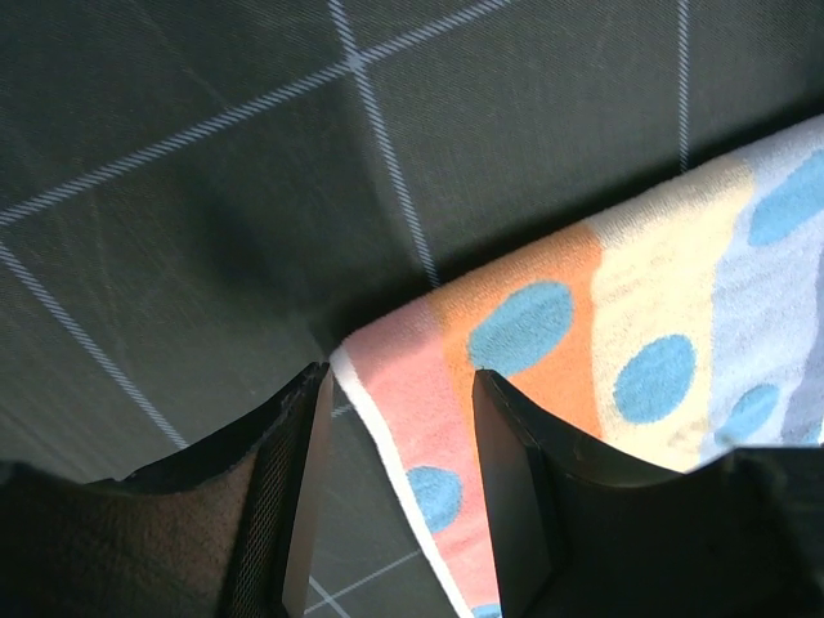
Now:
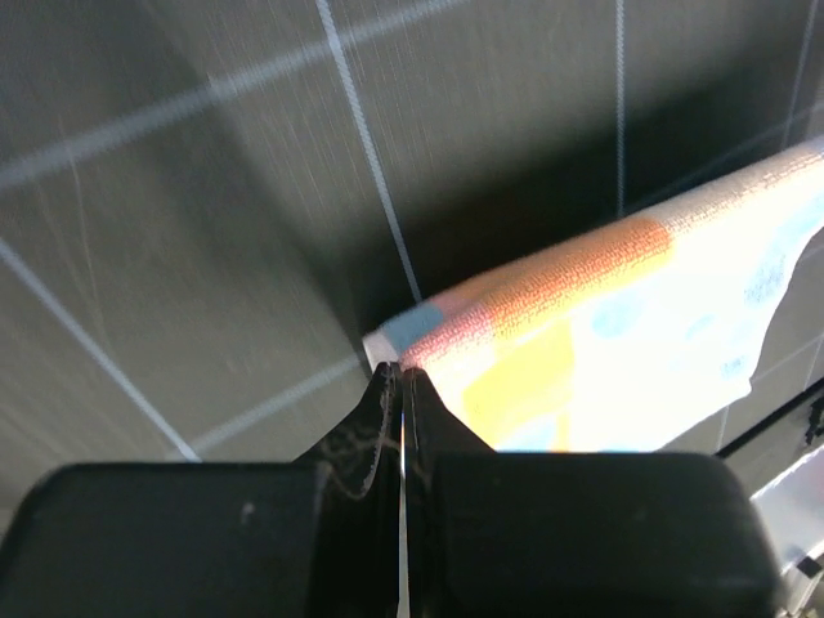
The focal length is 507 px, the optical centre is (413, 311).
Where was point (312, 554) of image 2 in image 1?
on the gripper
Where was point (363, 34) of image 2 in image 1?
[386, 50]
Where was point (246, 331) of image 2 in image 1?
[268, 357]
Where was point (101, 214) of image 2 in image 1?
[118, 242]
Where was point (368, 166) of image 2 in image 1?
[394, 189]
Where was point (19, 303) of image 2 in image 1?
[43, 328]
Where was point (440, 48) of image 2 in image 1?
[472, 61]
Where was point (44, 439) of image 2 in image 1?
[71, 459]
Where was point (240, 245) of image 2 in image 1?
[259, 271]
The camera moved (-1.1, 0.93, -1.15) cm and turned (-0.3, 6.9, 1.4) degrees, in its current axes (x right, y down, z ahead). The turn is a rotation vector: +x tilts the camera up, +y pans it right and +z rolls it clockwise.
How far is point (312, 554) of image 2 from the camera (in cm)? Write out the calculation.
In image 1: it moves with the camera, so can't triangulate
Depth by eye ≈ 3.3 cm
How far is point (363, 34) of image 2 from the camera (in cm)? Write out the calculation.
In image 1: (386, 50)
Lens distortion: small
With the camera's turn undone = (386, 50) rotated by (0.3, -6.9, -1.4) degrees = (317, 44)
Shift in x = 317 - 363 = -46 px
Pixels from centre = 317 - 413 = -96 px
Depth = (focal length · move right - pixels from centre · move ahead) / shift = (507 · (-1.1) - (-96) · (-1.15)) / (-46) = (-557.7 - 110.4) / (-46) = -668.1 / (-46) = 14.5 cm
